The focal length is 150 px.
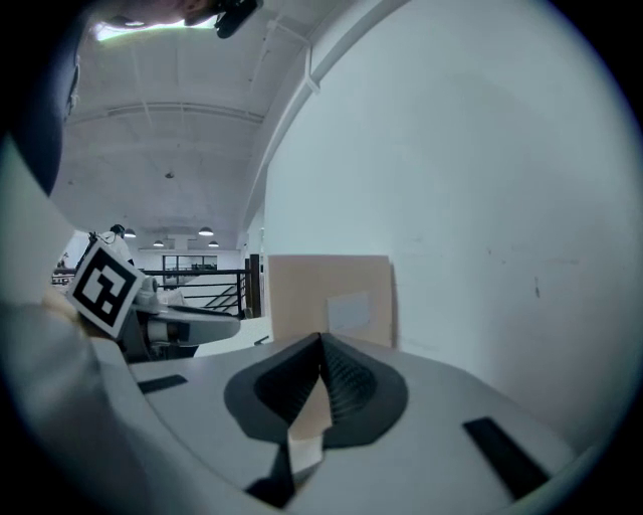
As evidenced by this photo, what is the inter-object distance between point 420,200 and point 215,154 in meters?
4.065

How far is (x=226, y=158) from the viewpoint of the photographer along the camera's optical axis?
2774 millimetres

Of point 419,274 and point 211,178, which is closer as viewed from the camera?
point 419,274

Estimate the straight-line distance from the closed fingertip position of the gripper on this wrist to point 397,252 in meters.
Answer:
0.268

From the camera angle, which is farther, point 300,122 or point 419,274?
point 300,122

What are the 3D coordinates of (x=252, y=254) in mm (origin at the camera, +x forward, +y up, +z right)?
(2533, 5, -1258)

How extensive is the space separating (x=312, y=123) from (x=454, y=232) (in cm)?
86.2

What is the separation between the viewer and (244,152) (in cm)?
271.8

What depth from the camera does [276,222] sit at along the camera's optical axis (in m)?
1.075

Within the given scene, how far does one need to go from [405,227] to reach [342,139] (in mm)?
412

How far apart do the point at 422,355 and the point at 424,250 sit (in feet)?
0.688

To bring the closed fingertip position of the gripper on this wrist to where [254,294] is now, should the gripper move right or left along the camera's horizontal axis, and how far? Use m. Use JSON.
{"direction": "left", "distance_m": 1.208}

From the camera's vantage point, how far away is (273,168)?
4.189ft

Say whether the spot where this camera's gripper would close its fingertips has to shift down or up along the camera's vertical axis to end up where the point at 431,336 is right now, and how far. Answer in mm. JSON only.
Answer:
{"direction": "down", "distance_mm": 101}

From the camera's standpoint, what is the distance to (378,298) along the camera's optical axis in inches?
10.88

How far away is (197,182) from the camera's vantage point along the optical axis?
3343 millimetres

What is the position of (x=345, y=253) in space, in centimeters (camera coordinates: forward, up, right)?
(44.7, 0.4, 6.5)

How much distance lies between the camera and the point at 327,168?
0.539m

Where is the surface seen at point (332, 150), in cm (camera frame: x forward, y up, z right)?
(51.3, 40.6, 3.3)

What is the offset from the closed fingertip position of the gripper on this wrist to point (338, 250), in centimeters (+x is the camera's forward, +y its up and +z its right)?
(36.9, 6.7, 5.4)

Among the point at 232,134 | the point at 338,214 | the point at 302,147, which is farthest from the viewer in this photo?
the point at 232,134

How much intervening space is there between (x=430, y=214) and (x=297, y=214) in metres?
0.620

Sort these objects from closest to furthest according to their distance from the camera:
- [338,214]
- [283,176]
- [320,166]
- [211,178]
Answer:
[338,214]
[320,166]
[283,176]
[211,178]

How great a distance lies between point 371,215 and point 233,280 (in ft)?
10.806

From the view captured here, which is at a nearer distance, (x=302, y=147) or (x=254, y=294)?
(x=302, y=147)

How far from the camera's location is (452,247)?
21.4 cm

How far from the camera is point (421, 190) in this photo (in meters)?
0.258
